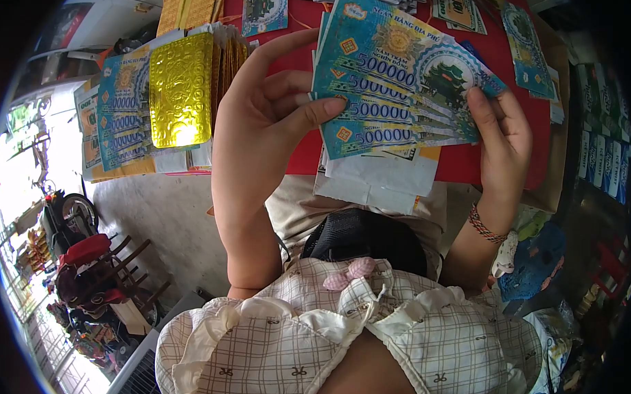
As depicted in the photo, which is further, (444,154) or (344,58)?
(444,154)

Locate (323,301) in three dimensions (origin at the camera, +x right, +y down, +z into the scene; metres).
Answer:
(0.008, 0.108, 0.201)

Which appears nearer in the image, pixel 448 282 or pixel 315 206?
pixel 448 282

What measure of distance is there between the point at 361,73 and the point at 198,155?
141mm

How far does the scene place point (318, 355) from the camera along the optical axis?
0.141 metres

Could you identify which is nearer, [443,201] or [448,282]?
[448,282]

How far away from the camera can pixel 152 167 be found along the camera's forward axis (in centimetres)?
15.4

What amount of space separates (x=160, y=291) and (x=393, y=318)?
1.873 metres

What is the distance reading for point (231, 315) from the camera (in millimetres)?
174

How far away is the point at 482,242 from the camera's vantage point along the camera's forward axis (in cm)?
19.8

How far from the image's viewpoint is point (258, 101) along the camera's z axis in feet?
0.432

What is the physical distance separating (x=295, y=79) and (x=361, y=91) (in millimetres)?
50

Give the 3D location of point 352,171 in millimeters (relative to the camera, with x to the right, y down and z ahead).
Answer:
(40, -27, 225)

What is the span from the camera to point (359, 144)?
0.564 feet

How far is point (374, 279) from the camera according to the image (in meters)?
0.216

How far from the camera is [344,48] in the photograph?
119mm

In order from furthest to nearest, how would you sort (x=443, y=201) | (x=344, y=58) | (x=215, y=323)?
(x=443, y=201), (x=215, y=323), (x=344, y=58)

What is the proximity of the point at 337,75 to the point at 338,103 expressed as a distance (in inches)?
0.85

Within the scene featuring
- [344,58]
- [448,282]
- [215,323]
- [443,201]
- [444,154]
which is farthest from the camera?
[443,201]

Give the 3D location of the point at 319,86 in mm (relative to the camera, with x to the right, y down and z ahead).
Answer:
(3, -81, 141)

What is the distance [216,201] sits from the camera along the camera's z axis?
14.9 centimetres

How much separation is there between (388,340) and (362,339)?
0.025 m

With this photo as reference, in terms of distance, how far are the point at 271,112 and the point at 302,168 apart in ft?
0.328
